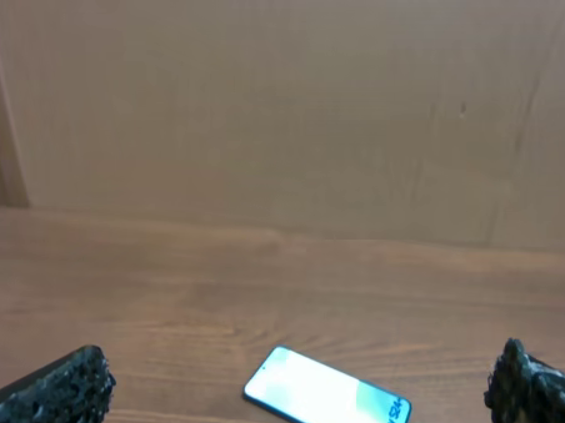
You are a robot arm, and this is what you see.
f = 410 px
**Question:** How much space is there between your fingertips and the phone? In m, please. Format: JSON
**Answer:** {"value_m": 0.332}

